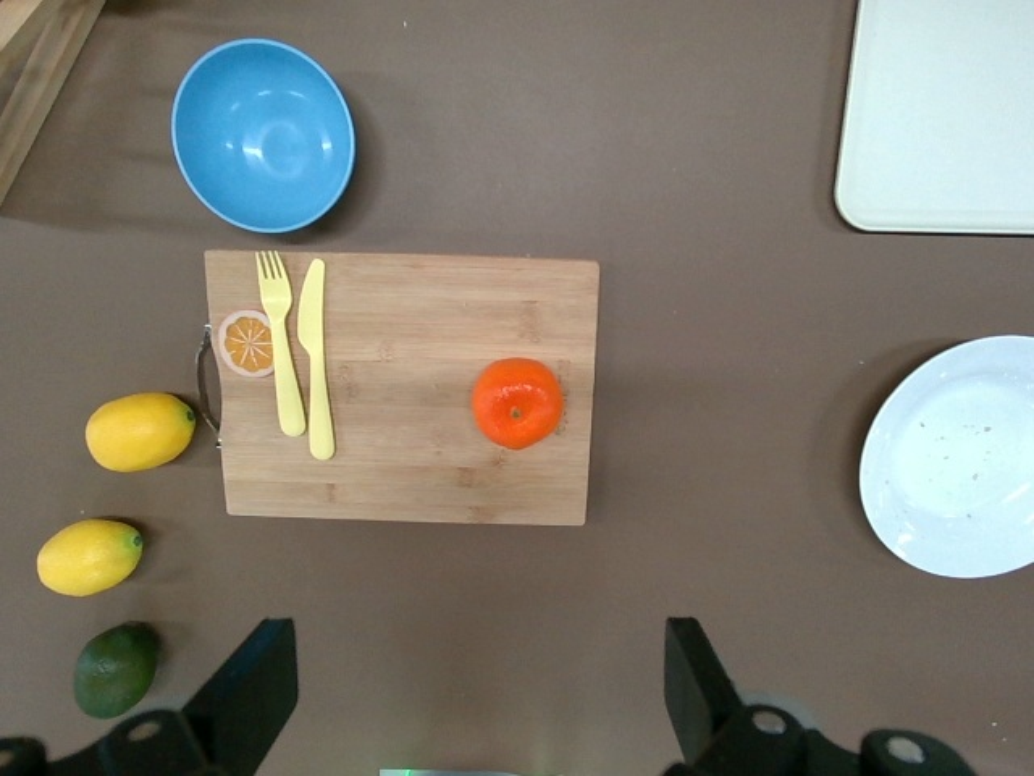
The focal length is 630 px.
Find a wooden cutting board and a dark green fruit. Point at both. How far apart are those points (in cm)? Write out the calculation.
Wooden cutting board: pixel (417, 324), depth ~ 53.0 cm
Dark green fruit: pixel (117, 666), depth ~ 55.6 cm
Gap in the image plane ~ 41.0 cm
Depth gap = 55.6 - 53.0 = 2.6 cm
Straight-line distance = sqrt(gap in the image plane**2 + depth gap**2) = sqrt(41.0**2 + 2.6**2) = 41.1 cm
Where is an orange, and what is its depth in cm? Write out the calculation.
Location: (514, 396)
Opposite edges: (472, 403), (563, 403)
Apparent span = 563 - 472 = 91 px
Actual span ~ 7.2 cm
Depth = focal length * actual span / apparent span = 630 * 7.2 / 91 = 49.8 cm
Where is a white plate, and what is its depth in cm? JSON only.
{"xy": [949, 443], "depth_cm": 56.6}
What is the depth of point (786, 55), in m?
0.492
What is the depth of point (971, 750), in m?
0.642
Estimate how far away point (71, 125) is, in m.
0.502
